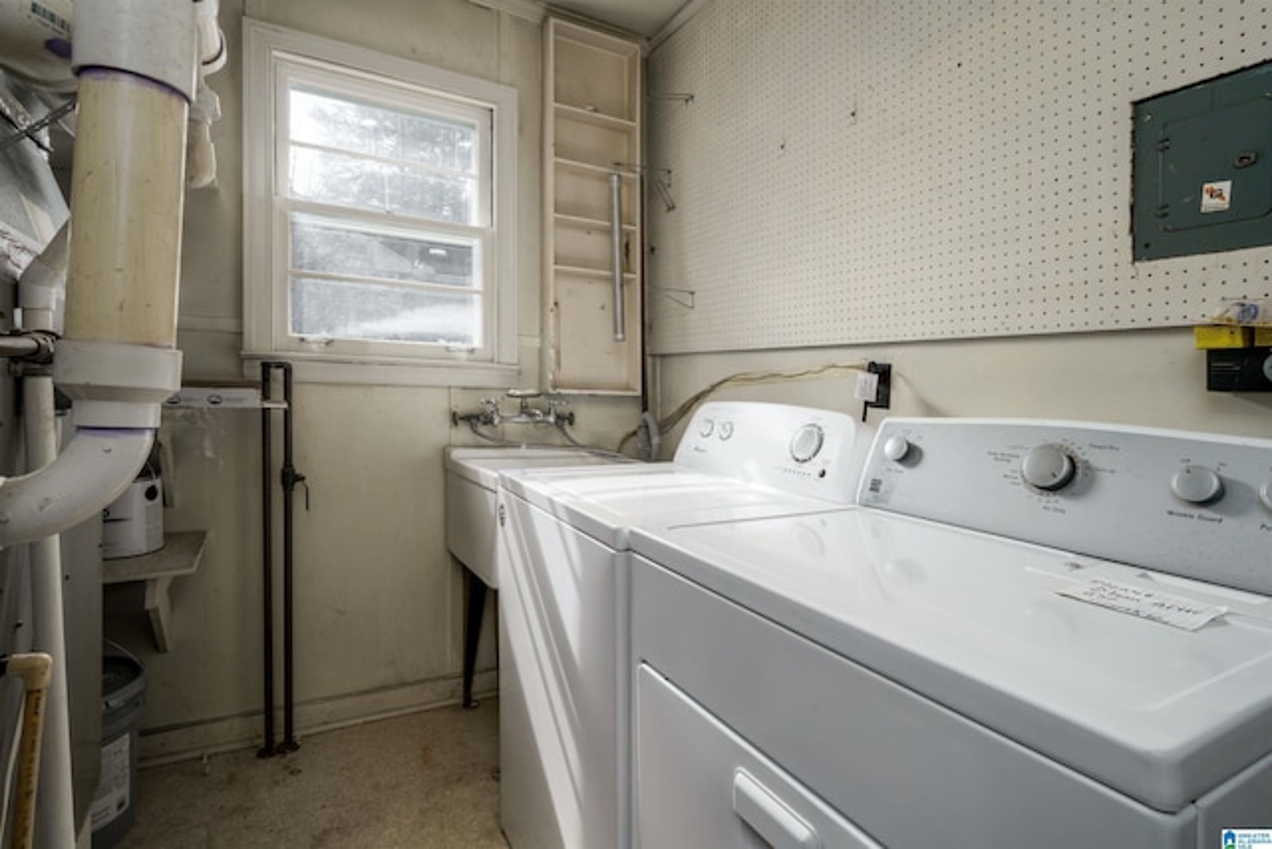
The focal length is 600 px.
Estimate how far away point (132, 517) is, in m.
1.678
